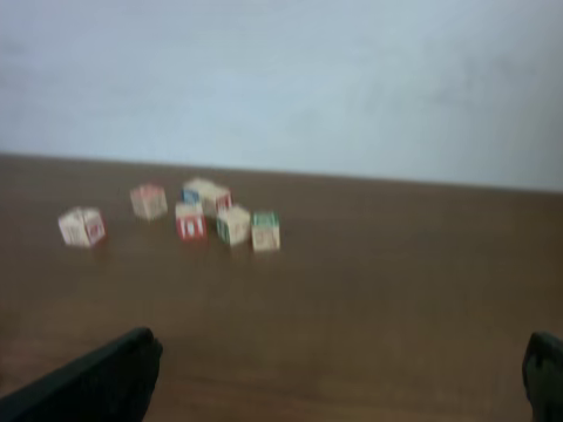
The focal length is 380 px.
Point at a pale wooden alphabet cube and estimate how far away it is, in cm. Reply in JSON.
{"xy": [80, 223], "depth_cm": 41.2}
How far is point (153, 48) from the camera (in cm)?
55.7
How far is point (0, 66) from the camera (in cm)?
58.5
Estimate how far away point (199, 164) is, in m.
0.643
